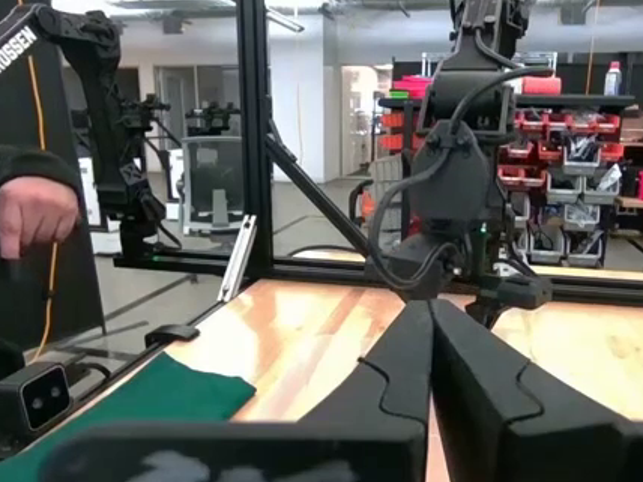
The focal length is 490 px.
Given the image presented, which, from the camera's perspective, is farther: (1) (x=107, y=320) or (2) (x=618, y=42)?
(2) (x=618, y=42)

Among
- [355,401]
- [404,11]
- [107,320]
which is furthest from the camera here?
[404,11]

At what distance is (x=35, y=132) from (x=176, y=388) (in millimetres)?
2195

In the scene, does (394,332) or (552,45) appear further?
(552,45)

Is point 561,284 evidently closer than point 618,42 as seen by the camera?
Yes

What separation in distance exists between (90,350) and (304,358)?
2.173 meters

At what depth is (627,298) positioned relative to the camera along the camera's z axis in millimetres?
670

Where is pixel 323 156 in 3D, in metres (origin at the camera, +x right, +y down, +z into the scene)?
(0.037, -0.870, 5.078)

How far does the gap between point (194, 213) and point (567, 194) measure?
246.4 cm

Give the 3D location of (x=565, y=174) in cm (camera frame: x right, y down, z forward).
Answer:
(115.7, -31.3, 218.6)

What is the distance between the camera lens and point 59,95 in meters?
2.376

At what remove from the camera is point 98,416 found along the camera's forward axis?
0.442 metres

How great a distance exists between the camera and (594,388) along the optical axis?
0.460 m

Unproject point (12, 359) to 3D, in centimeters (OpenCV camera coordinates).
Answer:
(-40.9, 15.8, 70.1)

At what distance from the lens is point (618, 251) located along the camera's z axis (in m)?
2.990

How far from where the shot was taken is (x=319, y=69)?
4.999m

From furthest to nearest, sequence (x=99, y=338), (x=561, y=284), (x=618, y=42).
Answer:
1. (x=618, y=42)
2. (x=99, y=338)
3. (x=561, y=284)

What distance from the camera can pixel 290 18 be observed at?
4957 mm

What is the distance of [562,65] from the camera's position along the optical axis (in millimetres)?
4043

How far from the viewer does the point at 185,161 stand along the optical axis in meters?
3.522

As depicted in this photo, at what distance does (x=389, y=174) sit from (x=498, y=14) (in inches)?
100.29

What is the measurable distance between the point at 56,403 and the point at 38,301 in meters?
2.192

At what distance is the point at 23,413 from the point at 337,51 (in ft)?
16.388
